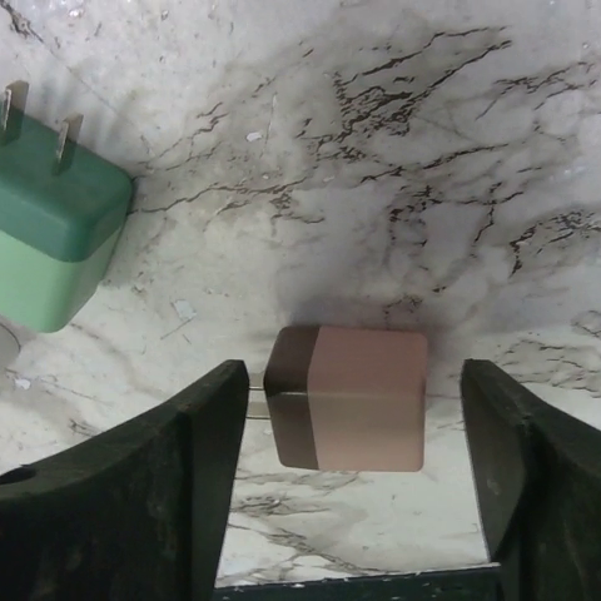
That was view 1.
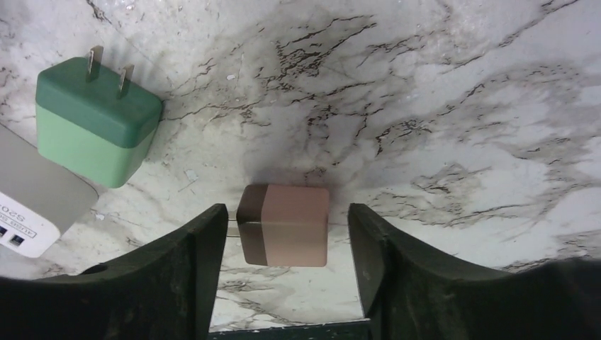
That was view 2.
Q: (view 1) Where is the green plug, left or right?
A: left
